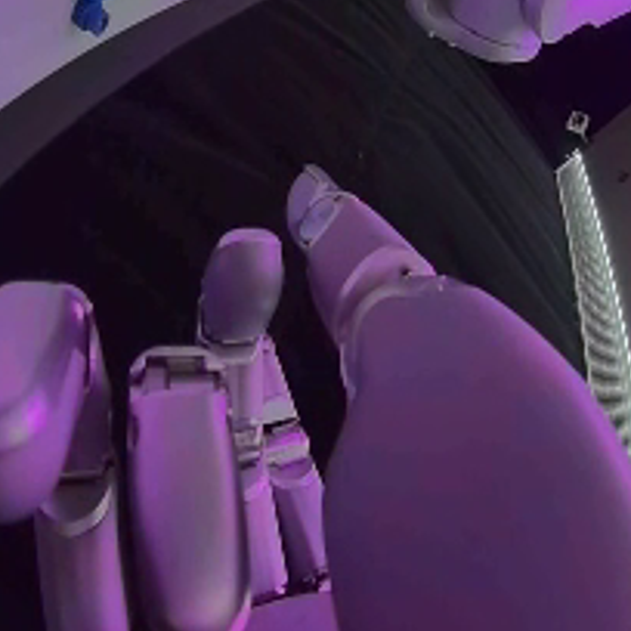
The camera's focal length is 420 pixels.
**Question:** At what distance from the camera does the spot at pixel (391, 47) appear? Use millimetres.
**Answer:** 1769 mm

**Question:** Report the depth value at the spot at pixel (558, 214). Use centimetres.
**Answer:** 240 cm

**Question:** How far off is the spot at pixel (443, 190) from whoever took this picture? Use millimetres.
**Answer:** 1524 mm

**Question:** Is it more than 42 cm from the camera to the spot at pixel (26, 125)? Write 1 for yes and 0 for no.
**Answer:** 0

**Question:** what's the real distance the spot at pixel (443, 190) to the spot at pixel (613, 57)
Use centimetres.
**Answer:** 193 cm

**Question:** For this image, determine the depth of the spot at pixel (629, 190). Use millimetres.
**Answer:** 1963 mm

